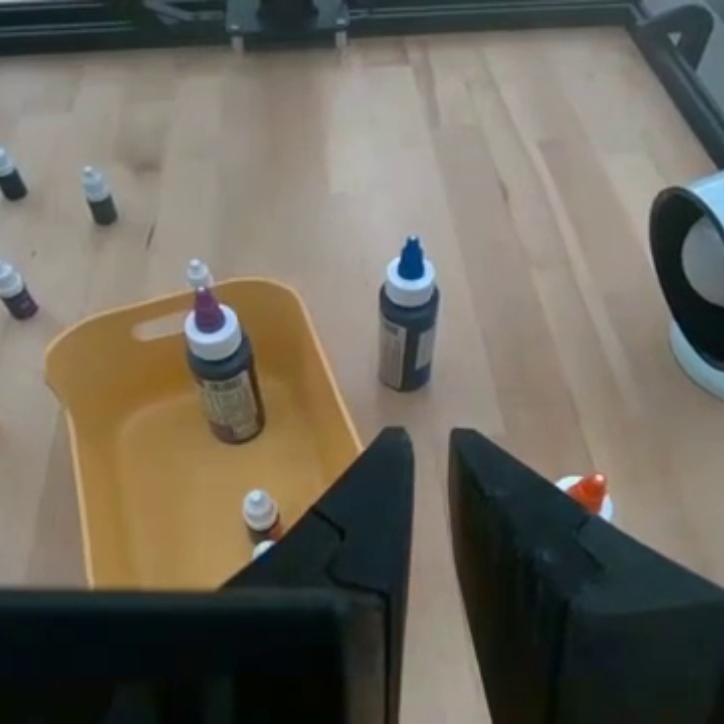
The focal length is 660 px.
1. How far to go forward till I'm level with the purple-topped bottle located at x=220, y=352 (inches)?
8.6 in
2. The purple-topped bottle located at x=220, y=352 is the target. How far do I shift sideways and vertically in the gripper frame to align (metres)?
left by 0.084 m; down by 0.059 m
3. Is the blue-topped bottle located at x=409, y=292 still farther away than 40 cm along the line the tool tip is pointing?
no
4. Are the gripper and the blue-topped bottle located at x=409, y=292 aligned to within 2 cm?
no
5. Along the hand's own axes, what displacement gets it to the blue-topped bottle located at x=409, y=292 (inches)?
right by 0.5 in; down by 1.4 in; forward by 9.9 in
